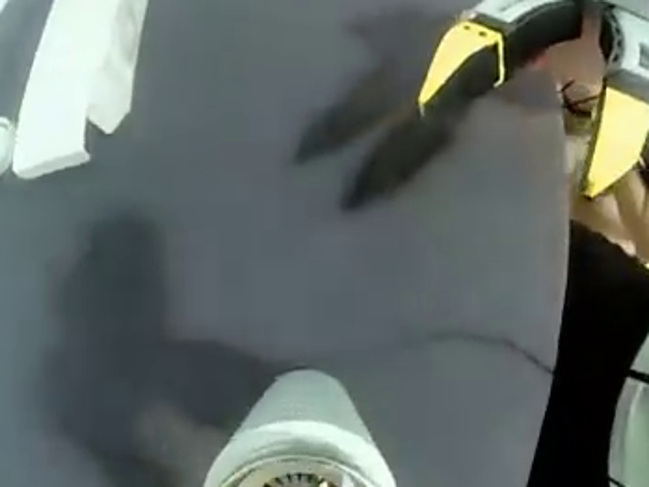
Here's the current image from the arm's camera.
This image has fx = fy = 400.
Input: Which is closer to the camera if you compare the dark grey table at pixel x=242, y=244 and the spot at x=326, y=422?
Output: spot at x=326, y=422
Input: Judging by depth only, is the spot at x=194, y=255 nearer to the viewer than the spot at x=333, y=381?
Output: no
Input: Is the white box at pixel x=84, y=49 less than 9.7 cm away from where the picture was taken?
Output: no
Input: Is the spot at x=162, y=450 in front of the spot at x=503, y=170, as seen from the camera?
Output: yes
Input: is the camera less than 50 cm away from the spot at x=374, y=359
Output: yes
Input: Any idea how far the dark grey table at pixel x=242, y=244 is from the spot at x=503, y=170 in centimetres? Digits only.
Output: 20.4
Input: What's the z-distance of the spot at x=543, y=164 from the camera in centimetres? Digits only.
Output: 28.3
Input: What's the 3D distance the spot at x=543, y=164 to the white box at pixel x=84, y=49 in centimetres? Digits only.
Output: 37.1
